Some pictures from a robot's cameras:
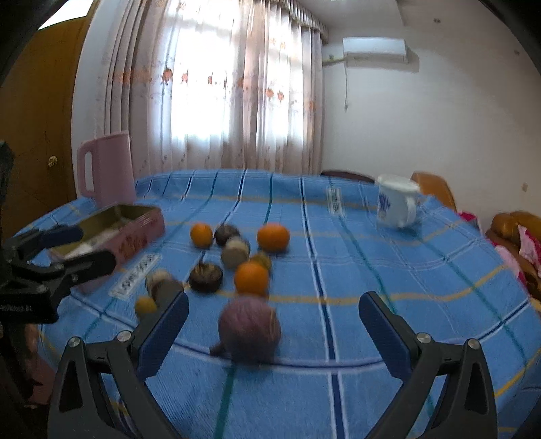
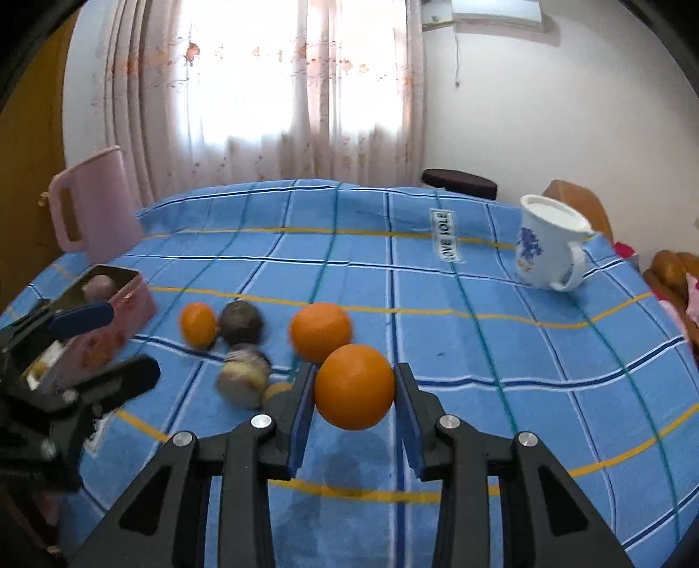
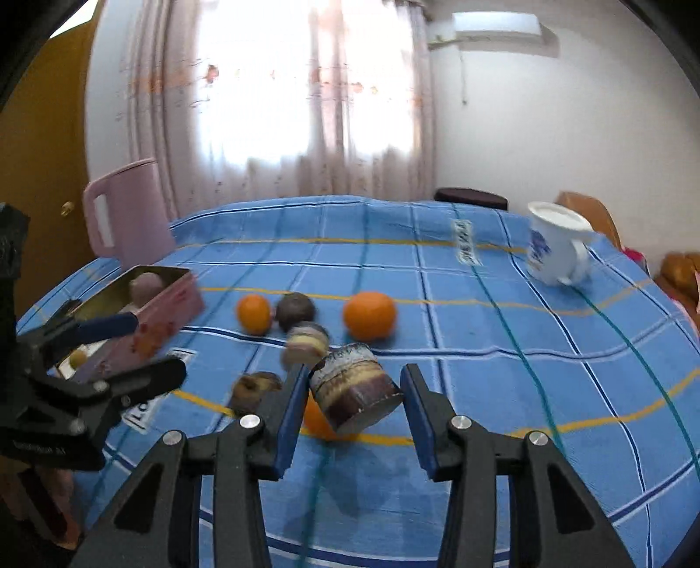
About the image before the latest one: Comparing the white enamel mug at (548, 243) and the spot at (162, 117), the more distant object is the spot at (162, 117).
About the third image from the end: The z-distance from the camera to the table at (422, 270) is 0.244 metres.
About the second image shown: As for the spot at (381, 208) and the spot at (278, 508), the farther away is the spot at (381, 208).
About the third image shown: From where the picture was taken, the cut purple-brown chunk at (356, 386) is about 0.099 metres away.
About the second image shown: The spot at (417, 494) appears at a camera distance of 0.113 metres.
